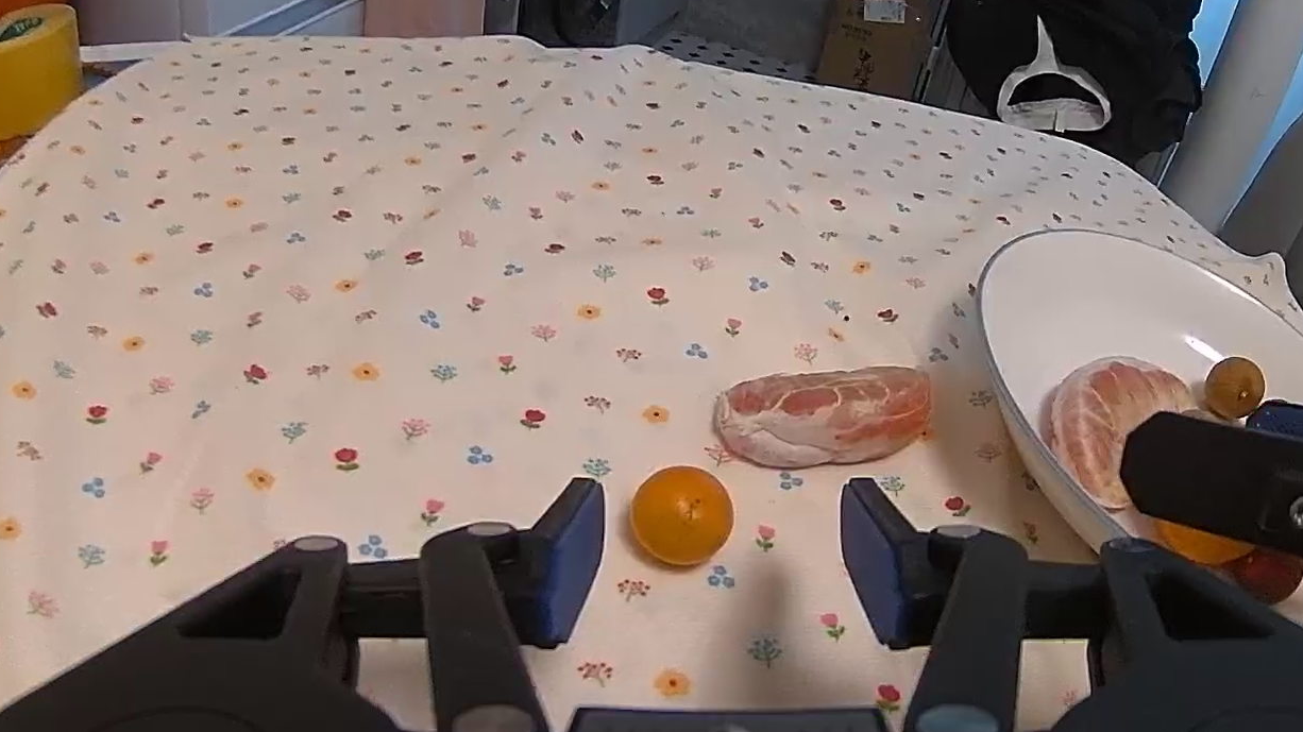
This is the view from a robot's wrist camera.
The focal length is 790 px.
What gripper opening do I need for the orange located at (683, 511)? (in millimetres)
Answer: Roughly 25 mm.
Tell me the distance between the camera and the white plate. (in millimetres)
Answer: Roughly 295 mm.
